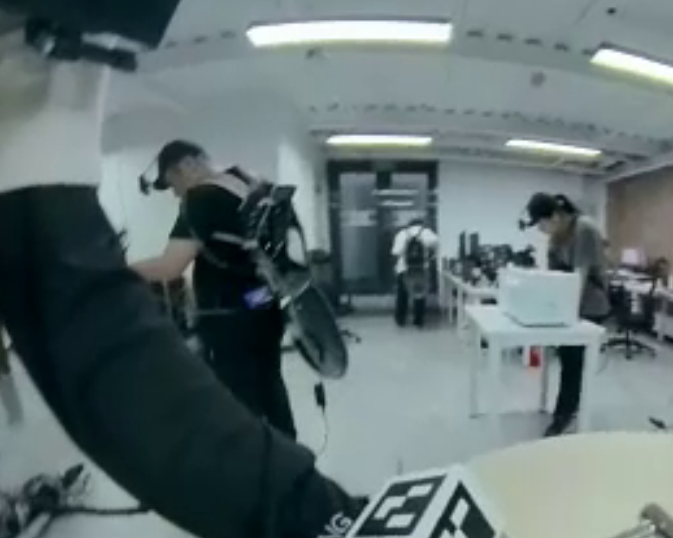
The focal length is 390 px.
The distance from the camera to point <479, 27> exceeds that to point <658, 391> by 57 cm.
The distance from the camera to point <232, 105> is 436 cm.
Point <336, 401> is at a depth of 295 cm.
